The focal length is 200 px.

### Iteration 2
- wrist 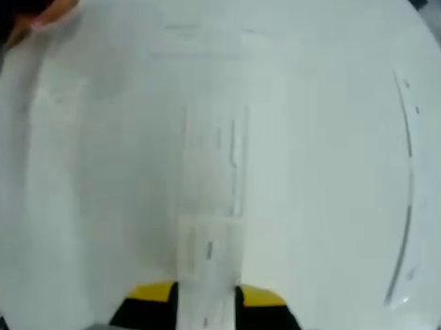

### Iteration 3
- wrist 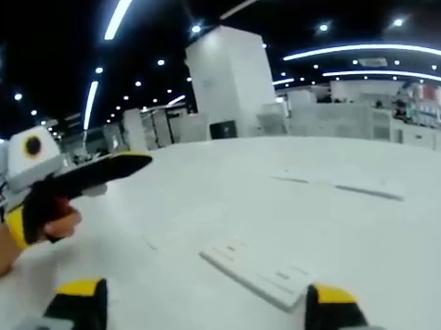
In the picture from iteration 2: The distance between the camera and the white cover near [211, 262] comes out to 11.6 centimetres.

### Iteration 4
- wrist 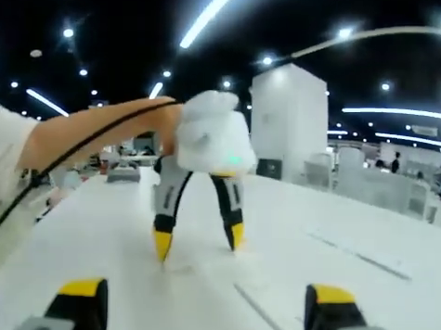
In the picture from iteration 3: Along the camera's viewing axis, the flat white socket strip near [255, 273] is 13.9 centimetres out.
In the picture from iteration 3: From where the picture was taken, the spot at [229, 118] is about 276.2 centimetres away.
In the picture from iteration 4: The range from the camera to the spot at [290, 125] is 256.3 centimetres.
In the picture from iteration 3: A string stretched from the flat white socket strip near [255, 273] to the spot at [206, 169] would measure 42.0 centimetres.
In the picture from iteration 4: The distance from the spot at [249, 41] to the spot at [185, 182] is 311.6 centimetres.
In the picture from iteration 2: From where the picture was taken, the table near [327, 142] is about 12.9 centimetres away.
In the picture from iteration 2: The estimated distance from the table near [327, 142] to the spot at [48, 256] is 24.8 centimetres.
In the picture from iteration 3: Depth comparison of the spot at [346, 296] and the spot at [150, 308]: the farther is the spot at [150, 308].
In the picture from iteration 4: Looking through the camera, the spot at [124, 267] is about 20.2 centimetres away.
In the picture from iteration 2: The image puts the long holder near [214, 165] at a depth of 12.2 centimetres.
